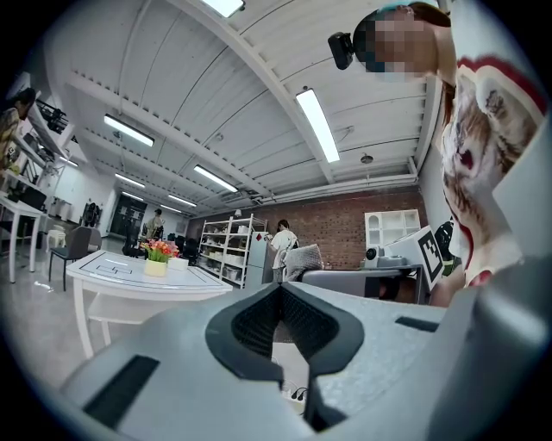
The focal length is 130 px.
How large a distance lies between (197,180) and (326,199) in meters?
4.024

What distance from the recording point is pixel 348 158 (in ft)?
7.439

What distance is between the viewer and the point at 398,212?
199.7 centimetres

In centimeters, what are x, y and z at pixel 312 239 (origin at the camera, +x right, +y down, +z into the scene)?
(84.9, 50.7, 308.3)

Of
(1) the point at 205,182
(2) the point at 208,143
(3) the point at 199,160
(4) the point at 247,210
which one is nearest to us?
(2) the point at 208,143

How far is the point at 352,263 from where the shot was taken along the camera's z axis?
95.45 inches

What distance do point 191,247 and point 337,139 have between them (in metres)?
5.937

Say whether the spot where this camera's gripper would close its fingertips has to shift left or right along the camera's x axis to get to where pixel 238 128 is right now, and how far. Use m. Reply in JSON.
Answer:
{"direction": "left", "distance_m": 0.690}

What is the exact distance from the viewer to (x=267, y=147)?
93.26 inches

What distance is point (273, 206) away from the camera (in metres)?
4.096

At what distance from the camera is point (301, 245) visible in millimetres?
3203

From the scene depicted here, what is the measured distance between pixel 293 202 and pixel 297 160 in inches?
51.96

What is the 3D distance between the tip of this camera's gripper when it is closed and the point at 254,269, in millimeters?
3189

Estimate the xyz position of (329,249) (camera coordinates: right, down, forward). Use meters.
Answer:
(1.175, 0.684, 2.783)

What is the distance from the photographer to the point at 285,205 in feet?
12.554

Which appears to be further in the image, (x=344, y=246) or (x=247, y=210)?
(x=247, y=210)

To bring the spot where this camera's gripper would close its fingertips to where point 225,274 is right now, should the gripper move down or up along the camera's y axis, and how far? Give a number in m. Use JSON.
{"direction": "down", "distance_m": 1.618}

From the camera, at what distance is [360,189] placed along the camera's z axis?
2.639 m

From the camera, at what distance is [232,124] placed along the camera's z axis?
6.157 ft

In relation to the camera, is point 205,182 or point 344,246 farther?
point 205,182

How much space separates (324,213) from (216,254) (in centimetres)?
366.8

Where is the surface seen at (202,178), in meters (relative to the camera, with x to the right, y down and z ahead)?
(-2.403, -1.292, 3.737)

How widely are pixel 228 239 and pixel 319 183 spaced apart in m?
3.181

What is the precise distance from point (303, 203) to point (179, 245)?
239.32 inches

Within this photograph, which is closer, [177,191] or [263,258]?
[263,258]

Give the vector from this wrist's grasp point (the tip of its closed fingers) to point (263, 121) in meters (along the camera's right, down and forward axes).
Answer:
(-0.235, -1.622, 1.701)

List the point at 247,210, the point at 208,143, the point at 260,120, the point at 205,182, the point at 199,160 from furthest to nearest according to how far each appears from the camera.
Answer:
1. the point at 247,210
2. the point at 205,182
3. the point at 199,160
4. the point at 208,143
5. the point at 260,120
